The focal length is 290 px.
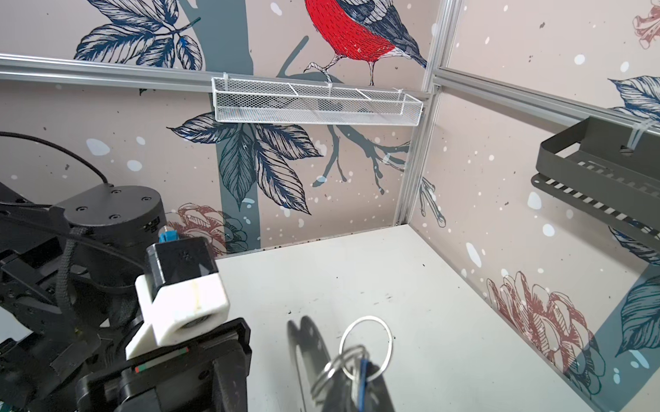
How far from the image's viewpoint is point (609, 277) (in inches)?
18.16

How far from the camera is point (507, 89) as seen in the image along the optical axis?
22.07 inches

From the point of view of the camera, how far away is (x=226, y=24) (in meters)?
0.579

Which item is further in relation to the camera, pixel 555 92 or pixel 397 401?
pixel 555 92

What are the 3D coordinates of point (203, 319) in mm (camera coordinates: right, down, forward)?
(-68, 59, 166)

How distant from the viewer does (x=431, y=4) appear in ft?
2.269

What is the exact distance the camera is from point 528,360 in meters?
0.530

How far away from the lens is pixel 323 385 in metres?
0.455

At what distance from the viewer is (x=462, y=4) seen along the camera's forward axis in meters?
0.679

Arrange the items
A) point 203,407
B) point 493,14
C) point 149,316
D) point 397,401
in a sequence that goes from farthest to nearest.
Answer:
point 493,14 → point 397,401 → point 203,407 → point 149,316

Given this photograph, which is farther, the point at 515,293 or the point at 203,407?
the point at 515,293

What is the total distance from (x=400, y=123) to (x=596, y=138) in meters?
0.386

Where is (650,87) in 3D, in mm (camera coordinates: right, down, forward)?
(481, -167, 396)

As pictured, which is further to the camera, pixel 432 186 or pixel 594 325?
pixel 432 186

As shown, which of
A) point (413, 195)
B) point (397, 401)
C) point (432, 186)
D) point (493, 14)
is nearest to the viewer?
point (397, 401)

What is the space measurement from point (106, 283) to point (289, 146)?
541 mm

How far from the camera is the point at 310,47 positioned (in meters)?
0.647

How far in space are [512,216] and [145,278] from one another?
678 mm

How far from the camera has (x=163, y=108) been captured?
607 mm

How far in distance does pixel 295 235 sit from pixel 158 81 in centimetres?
46.5

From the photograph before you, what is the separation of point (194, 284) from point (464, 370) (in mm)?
530

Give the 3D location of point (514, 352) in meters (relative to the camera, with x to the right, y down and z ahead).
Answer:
(0.369, 0.275, 0.543)

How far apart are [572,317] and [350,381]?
65.5 centimetres
